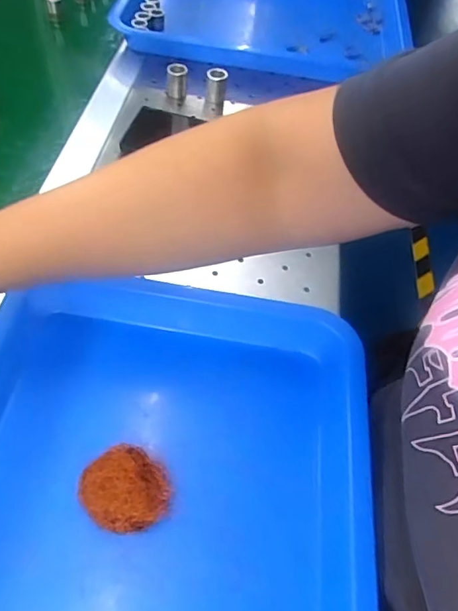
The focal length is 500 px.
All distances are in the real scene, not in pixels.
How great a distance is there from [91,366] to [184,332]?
7.4 centimetres

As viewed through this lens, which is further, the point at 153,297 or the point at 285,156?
the point at 153,297

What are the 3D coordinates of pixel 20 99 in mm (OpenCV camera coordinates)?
(-320, -314, 729)

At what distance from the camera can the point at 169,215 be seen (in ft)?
0.966

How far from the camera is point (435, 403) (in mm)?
248

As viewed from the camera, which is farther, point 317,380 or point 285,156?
point 317,380

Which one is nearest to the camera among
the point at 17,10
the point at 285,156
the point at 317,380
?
the point at 285,156

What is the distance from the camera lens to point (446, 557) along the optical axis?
22.6cm

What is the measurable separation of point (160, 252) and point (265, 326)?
106 mm

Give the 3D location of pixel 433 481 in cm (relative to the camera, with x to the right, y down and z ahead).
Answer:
(9.5, 8.2, 24.4)

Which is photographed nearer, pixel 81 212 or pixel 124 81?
pixel 81 212

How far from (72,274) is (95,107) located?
12.77 inches

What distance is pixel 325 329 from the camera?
1.204ft

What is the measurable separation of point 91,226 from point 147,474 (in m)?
0.154

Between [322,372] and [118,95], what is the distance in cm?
42.8

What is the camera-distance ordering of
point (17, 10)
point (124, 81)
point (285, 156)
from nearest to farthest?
point (285, 156) → point (124, 81) → point (17, 10)

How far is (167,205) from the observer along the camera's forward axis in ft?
0.952

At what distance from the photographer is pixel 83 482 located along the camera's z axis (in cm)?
30.0

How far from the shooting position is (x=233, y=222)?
29.7cm

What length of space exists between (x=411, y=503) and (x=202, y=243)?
0.180 metres

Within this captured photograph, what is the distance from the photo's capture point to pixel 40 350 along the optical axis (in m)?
0.345

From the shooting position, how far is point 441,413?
245 mm

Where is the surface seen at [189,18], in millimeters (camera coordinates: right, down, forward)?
(-60, -427, 724)
